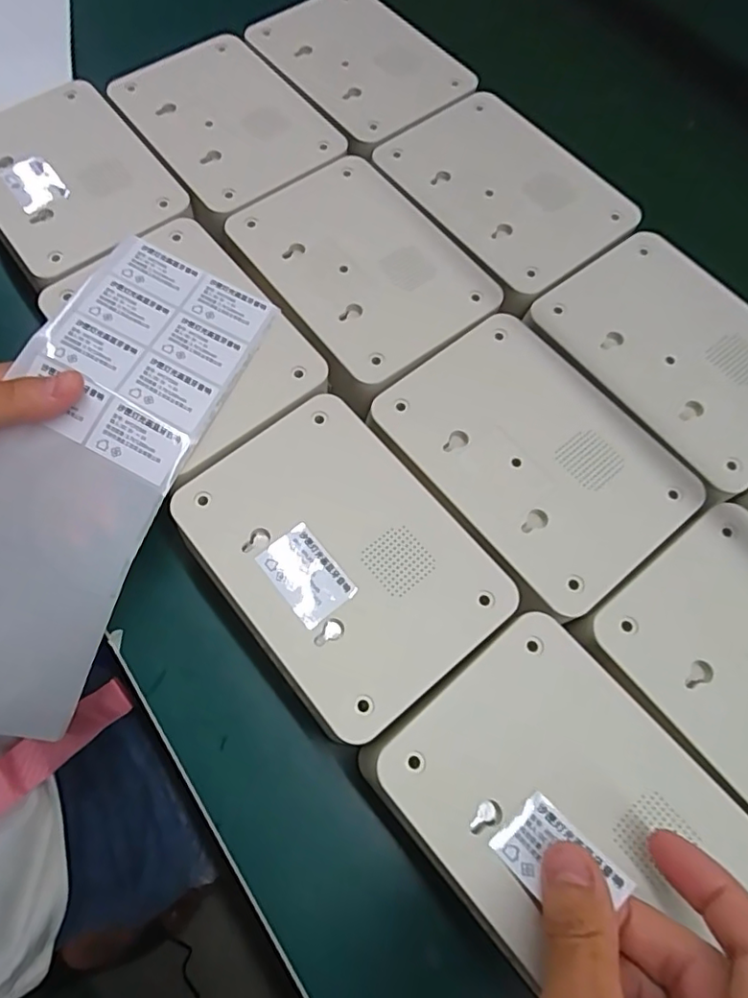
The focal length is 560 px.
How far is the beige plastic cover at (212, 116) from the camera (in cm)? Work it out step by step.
Opposite edges: (106, 90), (346, 148)
Physical span ≈ 15.7 cm
Span in the image = √((346 − 106)² + (148 − 90)²) = 247 px
Distance = focal length × physical span ÷ span in the image = 560 × 15.7 ÷ 247 = 35.6 cm
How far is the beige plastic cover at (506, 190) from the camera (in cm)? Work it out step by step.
Opposite edges: (436, 113), (582, 264)
Physical span ≈ 12.7 cm
Span in the image = √((582 − 436)² + (264 − 113)²) = 210 px
Distance = focal length × physical span ÷ span in the image = 560 × 12.7 ÷ 210 = 33.9 cm
